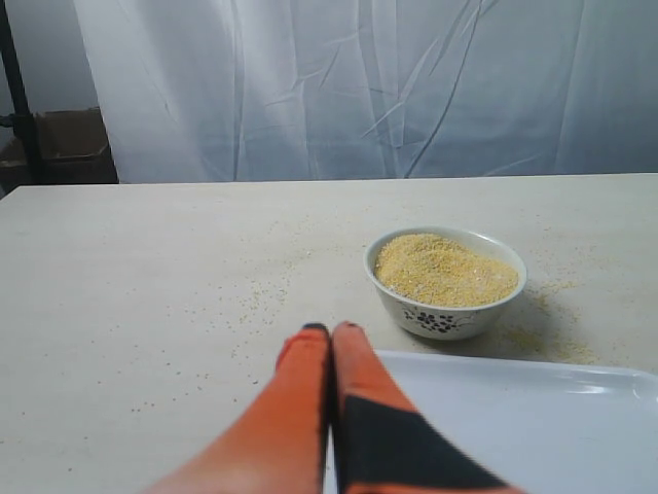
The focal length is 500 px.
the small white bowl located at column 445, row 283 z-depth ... 42.9 centimetres
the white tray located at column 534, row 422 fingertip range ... 28.3 centimetres
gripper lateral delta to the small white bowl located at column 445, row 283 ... right by 9.9 centimetres
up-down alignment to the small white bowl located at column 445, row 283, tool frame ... down by 12.6 centimetres
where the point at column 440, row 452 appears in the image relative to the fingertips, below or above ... below
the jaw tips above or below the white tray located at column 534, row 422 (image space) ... above
